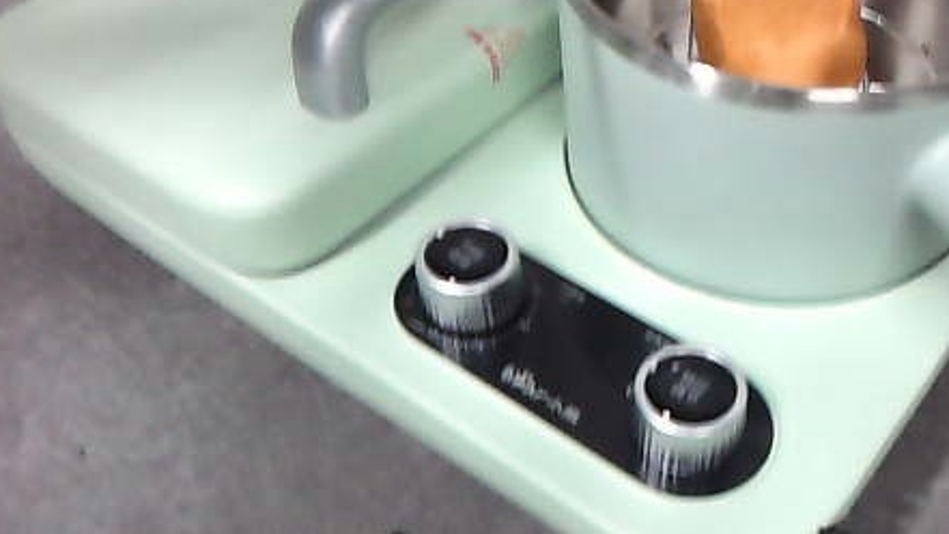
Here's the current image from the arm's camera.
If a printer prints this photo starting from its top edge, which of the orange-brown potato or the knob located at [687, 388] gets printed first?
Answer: the orange-brown potato
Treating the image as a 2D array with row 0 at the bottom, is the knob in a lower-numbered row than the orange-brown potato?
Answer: yes
